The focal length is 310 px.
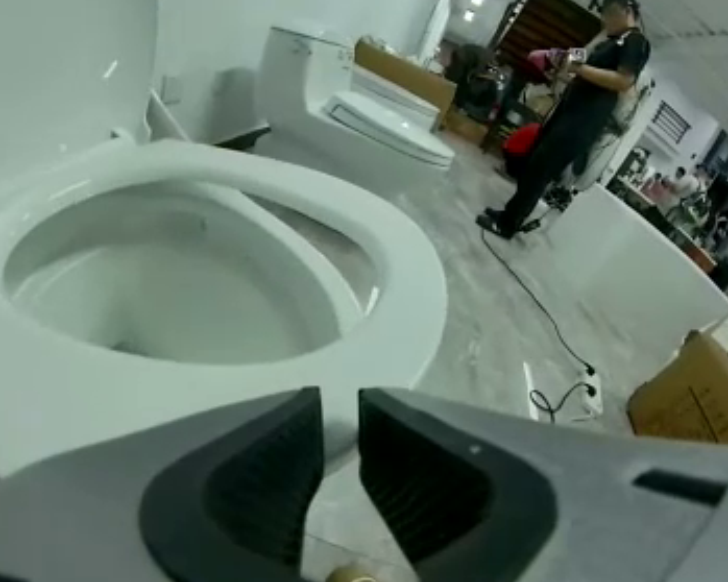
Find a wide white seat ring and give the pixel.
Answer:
(395, 284)

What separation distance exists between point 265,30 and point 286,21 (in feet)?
0.784

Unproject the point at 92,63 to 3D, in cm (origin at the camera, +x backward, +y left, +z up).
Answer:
(-22.3, 30.9, 24.9)

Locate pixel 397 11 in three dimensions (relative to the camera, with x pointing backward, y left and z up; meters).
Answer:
(-2.106, -0.346, 2.422)

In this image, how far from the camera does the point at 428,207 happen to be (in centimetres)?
172.6

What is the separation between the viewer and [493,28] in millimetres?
4053

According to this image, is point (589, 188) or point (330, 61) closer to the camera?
point (330, 61)

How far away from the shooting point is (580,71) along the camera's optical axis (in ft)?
3.886

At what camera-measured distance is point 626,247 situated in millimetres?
1665

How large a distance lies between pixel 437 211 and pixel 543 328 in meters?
0.825

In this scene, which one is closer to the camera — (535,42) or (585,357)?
(585,357)

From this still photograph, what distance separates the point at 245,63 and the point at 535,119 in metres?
3.898

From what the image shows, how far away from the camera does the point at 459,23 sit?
13.646ft

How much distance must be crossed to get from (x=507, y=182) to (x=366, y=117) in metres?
2.908

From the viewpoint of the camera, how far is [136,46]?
0.842 feet

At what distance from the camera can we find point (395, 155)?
2.917 feet

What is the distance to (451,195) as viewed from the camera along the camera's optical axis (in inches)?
80.90

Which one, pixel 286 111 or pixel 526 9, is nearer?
pixel 286 111
